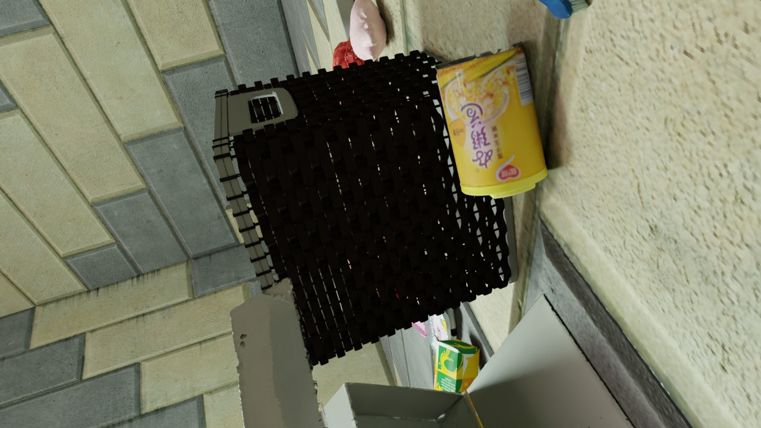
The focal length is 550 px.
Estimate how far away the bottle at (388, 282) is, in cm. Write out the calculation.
Endpoints: (387, 266), (396, 298)
Physical span ≈ 6.7 cm
Span in pixels = √((396 − 387)² + (298 − 266)²) = 33 px
Distance from the camera = focal length × physical span / span in pixels = 550 × 6.7 / 33 = 111.7 cm
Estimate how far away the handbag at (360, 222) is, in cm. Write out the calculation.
Endpoints: (348, 187), (364, 263)
Physical span ≈ 16.7 cm
Span in pixels = √((364 − 348)² + (263 − 187)²) = 78 px
Distance from the camera = focal length × physical span / span in pixels = 550 × 16.7 / 78 = 117.8 cm
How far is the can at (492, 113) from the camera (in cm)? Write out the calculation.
Endpoints: (478, 56), (507, 197)
Physical span ≈ 10.9 cm
Span in pixels = √((507 − 478)² + (197 − 56)²) = 144 px
Distance from the camera = focal length × physical span / span in pixels = 550 × 10.9 / 144 = 41.6 cm
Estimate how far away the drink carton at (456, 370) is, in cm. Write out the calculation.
Endpoints: (457, 339), (457, 393)
Physical span ≈ 8.2 cm
Span in pixels = 393 − 339 = 54 px
Distance from the camera = focal length × physical span / span in pixels = 550 × 8.2 / 54 = 83.5 cm
